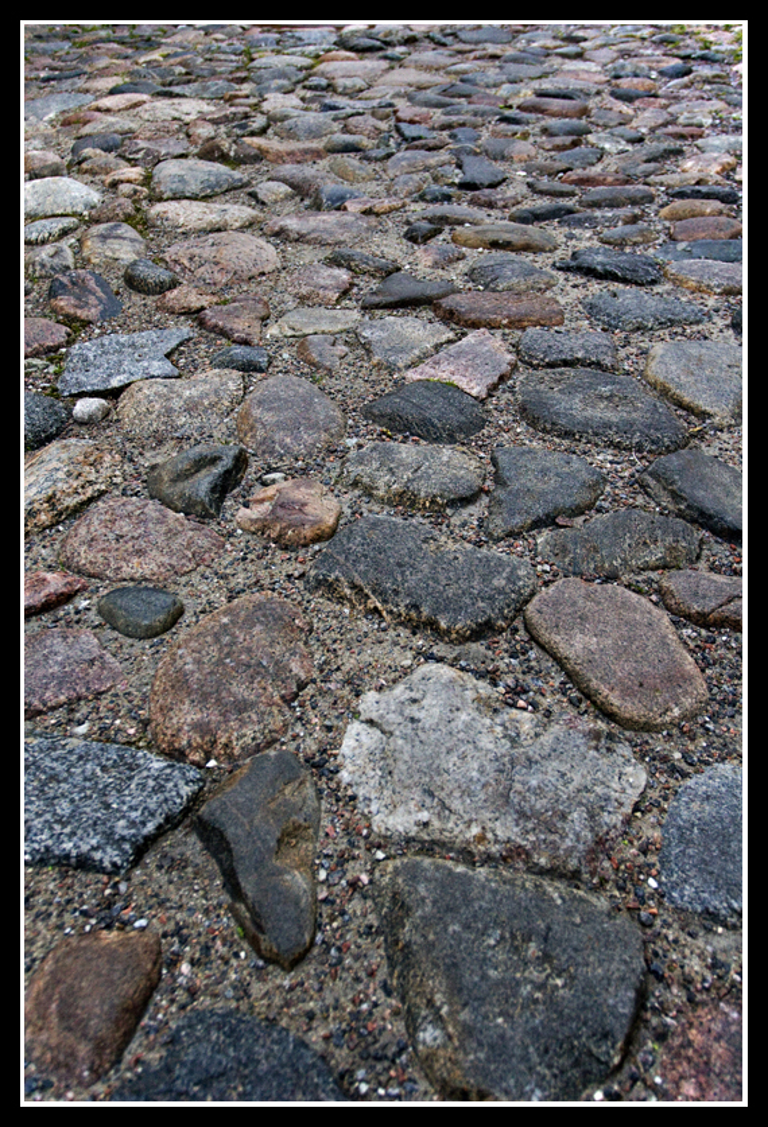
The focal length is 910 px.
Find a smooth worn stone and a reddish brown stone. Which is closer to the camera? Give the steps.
Smooth worn stone: at (488, 781), depth ≈ 72.8 cm
Reddish brown stone: at (89, 1002), depth ≈ 60.8 cm
Compare the depths: 60.8 < 72.8
Answer: reddish brown stone
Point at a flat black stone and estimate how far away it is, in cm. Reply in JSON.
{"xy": [427, 412], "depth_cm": 111.4}
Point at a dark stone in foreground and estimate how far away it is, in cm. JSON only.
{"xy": [508, 979], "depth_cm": 61.6}
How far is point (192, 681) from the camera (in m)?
0.803
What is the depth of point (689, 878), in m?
0.681
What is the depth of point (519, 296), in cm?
135.3
